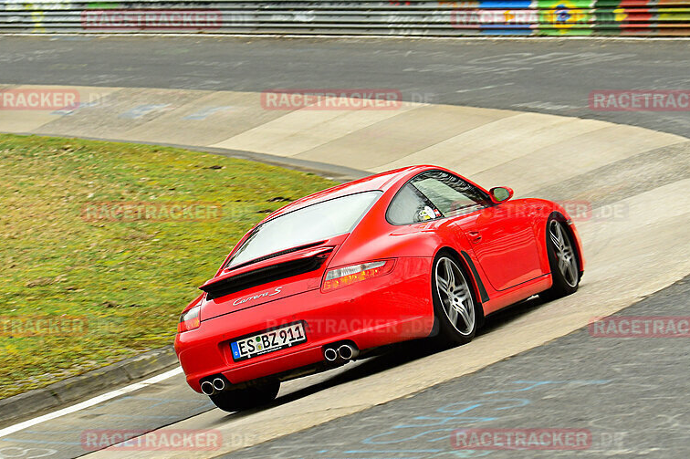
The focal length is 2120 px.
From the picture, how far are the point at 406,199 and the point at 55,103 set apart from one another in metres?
36.6

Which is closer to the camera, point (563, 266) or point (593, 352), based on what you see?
point (593, 352)

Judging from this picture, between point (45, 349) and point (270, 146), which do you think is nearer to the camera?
point (45, 349)

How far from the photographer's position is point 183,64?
5590 centimetres

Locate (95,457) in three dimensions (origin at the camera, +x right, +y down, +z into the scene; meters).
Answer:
(-1.51, 1.38, 12.84)

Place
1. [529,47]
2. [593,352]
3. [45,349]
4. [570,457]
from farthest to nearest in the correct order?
1. [529,47]
2. [45,349]
3. [593,352]
4. [570,457]

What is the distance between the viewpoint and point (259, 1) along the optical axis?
6171 cm

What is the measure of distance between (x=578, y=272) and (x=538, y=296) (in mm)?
1236

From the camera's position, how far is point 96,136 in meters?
44.7

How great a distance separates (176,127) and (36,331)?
2420cm

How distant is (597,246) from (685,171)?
16.1 ft

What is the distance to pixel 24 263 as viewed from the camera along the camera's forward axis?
85.4 ft

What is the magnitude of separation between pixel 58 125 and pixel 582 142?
1741 cm

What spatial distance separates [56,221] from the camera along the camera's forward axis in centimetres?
2973

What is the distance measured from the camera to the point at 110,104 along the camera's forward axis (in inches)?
1942

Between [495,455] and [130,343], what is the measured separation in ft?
32.1

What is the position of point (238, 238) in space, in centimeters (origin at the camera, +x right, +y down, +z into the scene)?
(-134, 11, 2671)

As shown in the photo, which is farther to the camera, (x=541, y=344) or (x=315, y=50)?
(x=315, y=50)

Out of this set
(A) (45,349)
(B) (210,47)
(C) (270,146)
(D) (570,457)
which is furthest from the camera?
(B) (210,47)

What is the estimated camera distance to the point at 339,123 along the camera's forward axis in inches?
1623

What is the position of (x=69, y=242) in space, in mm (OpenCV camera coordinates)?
(-3580, 166, 27589)

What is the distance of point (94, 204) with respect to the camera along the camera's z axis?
1225 inches

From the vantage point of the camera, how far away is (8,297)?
23.2 metres
